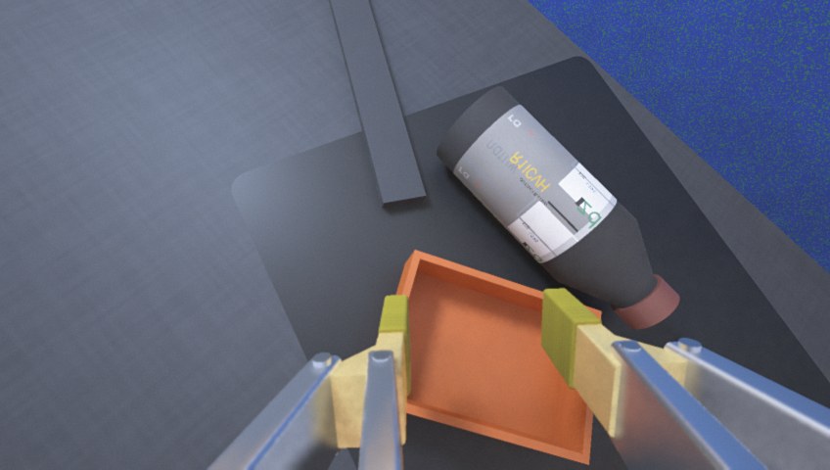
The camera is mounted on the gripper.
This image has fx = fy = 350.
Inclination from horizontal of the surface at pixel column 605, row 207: 6 degrees
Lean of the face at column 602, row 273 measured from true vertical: 35 degrees
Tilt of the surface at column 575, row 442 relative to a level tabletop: 90 degrees
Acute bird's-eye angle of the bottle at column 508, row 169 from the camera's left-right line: 47 degrees
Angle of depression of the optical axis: 69 degrees
